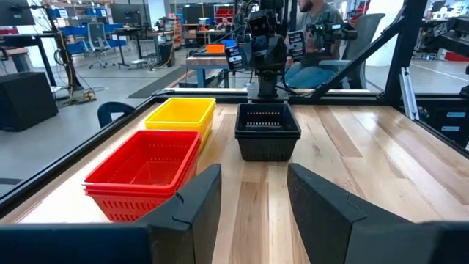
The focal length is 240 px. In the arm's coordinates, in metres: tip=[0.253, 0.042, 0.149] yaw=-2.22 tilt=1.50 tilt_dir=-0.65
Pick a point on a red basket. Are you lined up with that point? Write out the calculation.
Red basket: pixel (147, 172)
Where the gripper would land if lowered vertically: below the picture
Gap right in the picture ≈ -0.161 m
Gap up in the picture ≈ 0.240 m
Picture right, in the arm's axes = (cos(yaw), sin(yaw)) = (cos(-2.22), sin(-2.22)) = (-0.605, -0.797)
Picture up, in the arm's axes = (-sin(yaw), cos(yaw)) = (0.797, -0.605)
Move = gap right × picture right + gap up × picture up = -0.161 × (-0.605, -0.797) + 0.240 × (0.797, -0.605) = (0.289, -0.017) m
New position = tip + move = (0.253, 0.042) + (0.289, -0.017) = (0.542, 0.025) m
Distance to move = √(0.289² + (-0.017)²) = 0.289 m
Lined up (within 0.02 m)? 0.289 ≥ 0.02, so no
